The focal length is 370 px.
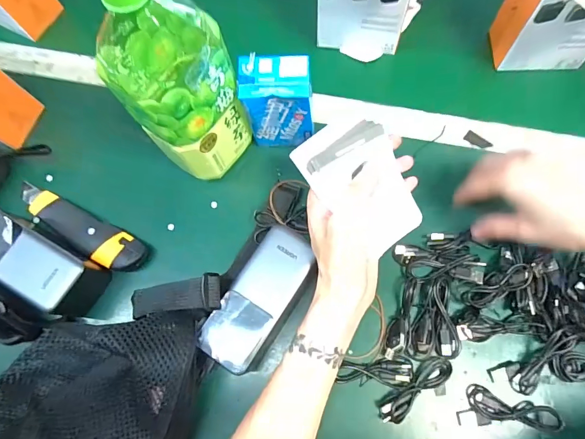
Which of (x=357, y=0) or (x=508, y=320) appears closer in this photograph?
(x=508, y=320)

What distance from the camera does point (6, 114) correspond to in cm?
41.9

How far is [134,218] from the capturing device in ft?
1.343

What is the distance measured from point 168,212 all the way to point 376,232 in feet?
0.742

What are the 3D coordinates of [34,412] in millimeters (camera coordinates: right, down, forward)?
(-210, 157, 318)

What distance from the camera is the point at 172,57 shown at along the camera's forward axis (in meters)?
0.349

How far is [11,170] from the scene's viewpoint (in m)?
0.425

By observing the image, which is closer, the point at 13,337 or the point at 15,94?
the point at 13,337

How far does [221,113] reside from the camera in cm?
34.2

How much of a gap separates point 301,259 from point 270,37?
0.409 metres

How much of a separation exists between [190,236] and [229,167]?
0.086 m

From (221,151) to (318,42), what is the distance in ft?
0.641

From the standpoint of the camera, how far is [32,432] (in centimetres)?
31.6

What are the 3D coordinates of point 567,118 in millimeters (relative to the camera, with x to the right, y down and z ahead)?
(406, -149, 532)

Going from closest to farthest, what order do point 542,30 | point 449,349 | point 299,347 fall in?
point 299,347
point 449,349
point 542,30

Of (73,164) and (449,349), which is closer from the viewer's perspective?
(449,349)

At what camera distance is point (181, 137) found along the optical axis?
0.322 meters

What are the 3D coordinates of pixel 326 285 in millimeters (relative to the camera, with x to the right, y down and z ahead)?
(28, 54, 304)

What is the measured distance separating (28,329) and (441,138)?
452 millimetres

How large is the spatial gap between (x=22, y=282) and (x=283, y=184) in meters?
0.260

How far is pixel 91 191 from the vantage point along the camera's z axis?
425 mm

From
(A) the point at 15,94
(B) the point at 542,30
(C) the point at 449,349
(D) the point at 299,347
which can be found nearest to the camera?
(D) the point at 299,347

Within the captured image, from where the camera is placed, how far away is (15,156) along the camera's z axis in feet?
1.405
